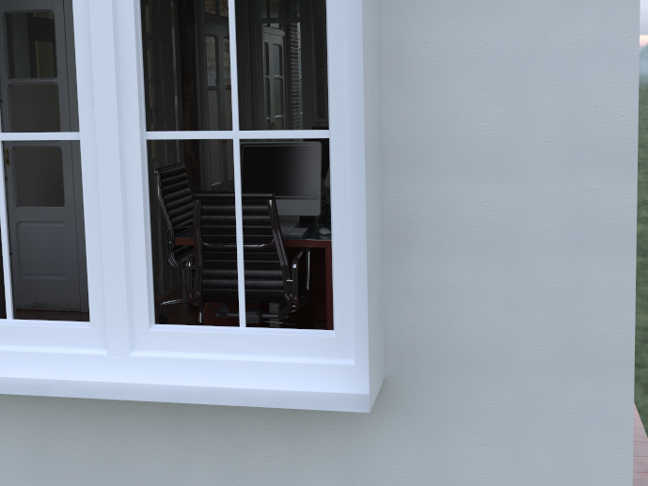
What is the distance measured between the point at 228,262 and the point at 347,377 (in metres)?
2.06

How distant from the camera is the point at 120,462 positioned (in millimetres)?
2719

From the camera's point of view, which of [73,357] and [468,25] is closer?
[468,25]

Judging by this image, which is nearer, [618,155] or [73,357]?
[618,155]

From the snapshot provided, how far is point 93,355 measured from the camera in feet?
8.25

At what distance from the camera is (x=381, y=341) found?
7.86ft

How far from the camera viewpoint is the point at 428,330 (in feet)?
7.92

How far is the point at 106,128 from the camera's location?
237 centimetres

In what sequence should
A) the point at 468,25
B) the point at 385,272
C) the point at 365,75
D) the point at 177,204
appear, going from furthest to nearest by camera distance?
the point at 177,204 > the point at 385,272 > the point at 468,25 > the point at 365,75

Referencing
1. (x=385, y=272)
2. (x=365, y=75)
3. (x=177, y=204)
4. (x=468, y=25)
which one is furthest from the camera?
(x=177, y=204)

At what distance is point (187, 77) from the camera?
6486 mm

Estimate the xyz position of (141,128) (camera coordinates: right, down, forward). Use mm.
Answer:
(-517, -326, 2372)

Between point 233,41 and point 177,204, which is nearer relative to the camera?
point 233,41

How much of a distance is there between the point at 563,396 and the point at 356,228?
0.76 meters

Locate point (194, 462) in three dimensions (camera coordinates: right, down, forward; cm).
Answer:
(-40, 67, 266)

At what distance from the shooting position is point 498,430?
2.42 metres

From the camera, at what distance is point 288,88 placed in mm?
9437

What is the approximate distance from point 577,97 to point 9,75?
4.59 m

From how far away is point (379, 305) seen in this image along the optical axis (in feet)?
7.72

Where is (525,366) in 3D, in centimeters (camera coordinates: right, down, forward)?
(57, 35, 237)

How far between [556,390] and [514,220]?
50cm

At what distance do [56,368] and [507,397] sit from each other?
1.32 m

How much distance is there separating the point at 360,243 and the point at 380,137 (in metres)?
0.31
